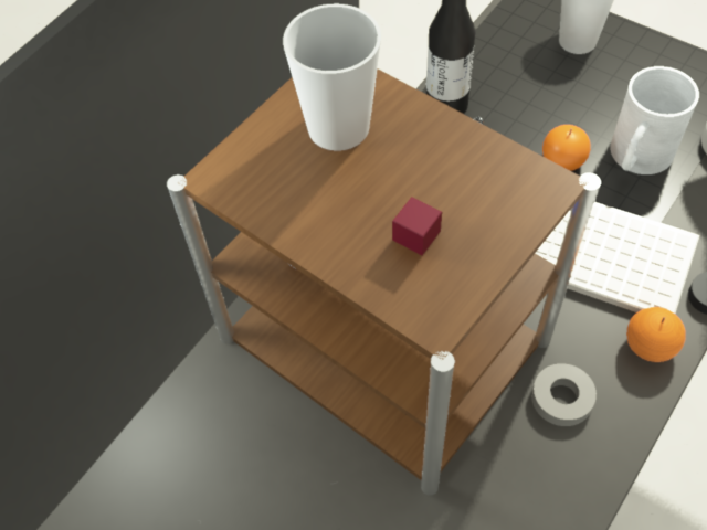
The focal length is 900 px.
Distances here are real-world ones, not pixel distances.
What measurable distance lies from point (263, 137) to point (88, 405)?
82.4 centimetres

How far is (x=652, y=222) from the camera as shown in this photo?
113.9 cm

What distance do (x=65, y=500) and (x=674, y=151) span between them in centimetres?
85.9

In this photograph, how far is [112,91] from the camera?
1172 millimetres

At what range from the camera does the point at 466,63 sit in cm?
117.8

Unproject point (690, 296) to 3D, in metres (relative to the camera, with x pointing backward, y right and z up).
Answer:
(-1.089, 0.401, -0.037)

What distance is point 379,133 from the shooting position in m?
0.855

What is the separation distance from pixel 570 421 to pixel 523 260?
12.03 inches

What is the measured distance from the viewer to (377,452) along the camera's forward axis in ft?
3.302

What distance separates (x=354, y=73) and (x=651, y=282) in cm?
52.3

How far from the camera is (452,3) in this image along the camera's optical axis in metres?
1.104

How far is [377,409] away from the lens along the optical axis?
3.354 feet

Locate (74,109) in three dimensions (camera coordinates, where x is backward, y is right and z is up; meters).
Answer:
(-1.128, -0.354, 0.197)

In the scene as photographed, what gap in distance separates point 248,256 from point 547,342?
14.42 inches

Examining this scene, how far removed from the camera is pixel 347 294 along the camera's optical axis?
2.496ft

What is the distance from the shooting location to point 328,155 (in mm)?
843

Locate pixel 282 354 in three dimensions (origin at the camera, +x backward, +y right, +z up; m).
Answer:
(-1.063, -0.085, -0.107)
